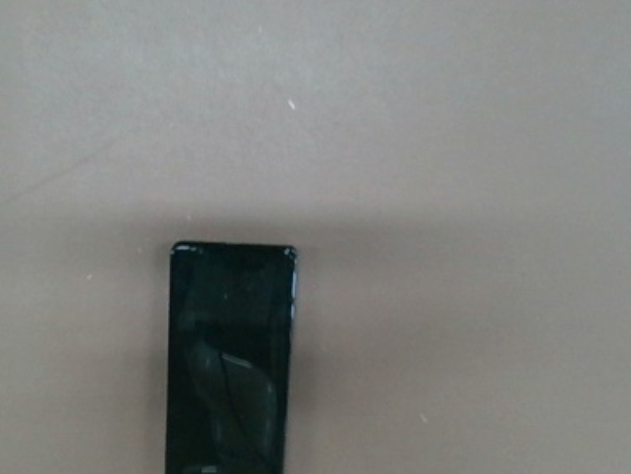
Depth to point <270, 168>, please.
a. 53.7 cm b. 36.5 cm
b
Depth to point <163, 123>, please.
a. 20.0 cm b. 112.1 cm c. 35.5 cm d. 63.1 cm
c
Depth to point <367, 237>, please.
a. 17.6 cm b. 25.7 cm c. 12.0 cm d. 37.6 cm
d
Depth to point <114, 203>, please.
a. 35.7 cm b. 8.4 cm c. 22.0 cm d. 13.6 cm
a
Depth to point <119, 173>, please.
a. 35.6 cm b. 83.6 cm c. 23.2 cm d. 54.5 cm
a
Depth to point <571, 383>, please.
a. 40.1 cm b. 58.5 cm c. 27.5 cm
a
